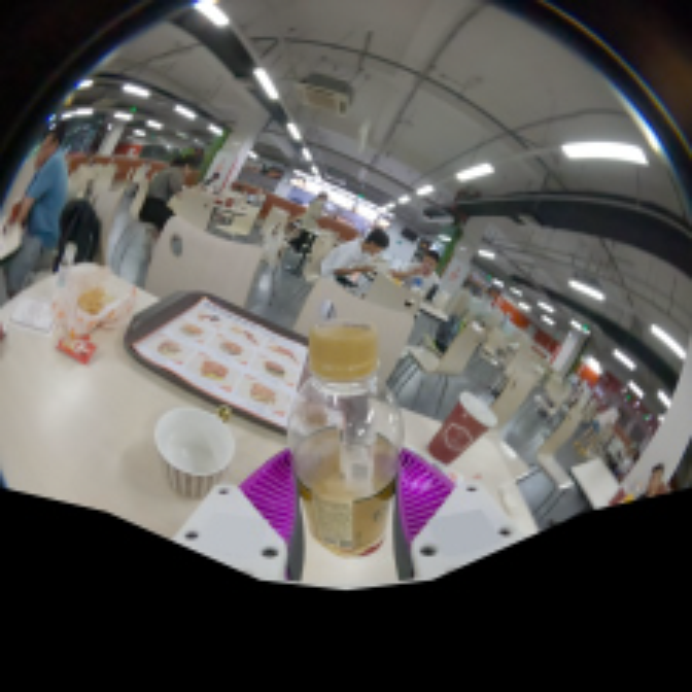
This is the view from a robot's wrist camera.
From where the picture was taken, the ribbed paper cup at (196, 452) is about 0.25 m away.
The camera sees the surface at (251, 523) at a depth of 0.07 m.
How much farther the surface at (486, 177) is than the surface at (205, 276) from the camera: 3.11 m.
